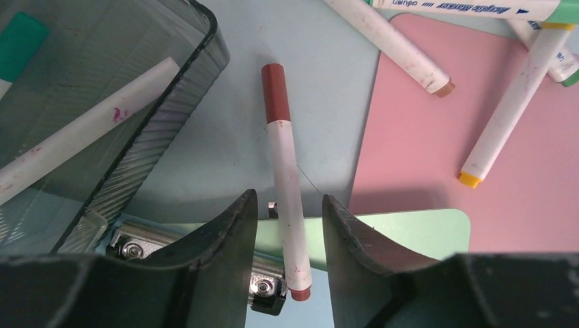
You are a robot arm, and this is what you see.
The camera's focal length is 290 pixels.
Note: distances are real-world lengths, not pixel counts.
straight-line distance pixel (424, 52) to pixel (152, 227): 0.18 m
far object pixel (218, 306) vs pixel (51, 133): pixel (51, 133)
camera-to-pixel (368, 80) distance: 0.17 m
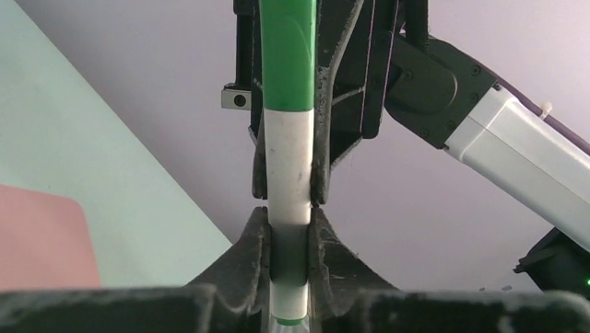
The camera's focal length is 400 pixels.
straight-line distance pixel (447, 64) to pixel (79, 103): 0.49 m
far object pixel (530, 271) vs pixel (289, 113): pixel (530, 271)
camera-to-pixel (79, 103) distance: 0.55 m
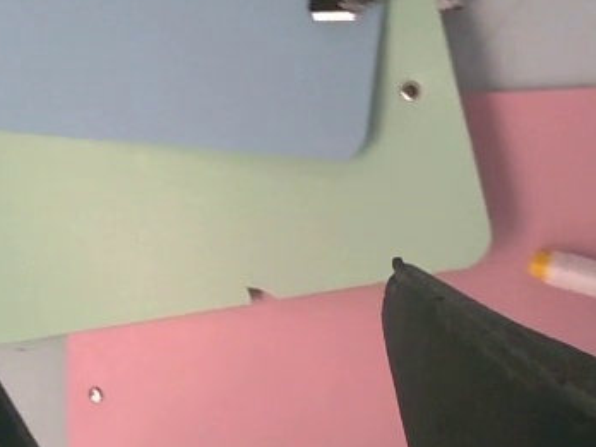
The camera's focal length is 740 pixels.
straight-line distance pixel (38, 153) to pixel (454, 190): 0.21 m
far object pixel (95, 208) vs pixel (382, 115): pixel (95, 208)
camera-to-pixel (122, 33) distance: 0.36 m
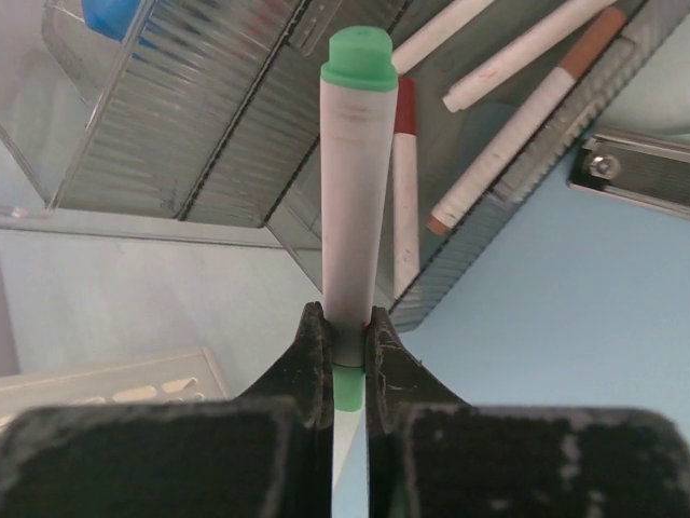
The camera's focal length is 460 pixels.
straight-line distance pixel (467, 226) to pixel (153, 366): 0.23 m
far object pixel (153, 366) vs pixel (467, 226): pixel (153, 366)
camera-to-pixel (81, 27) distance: 0.25 m
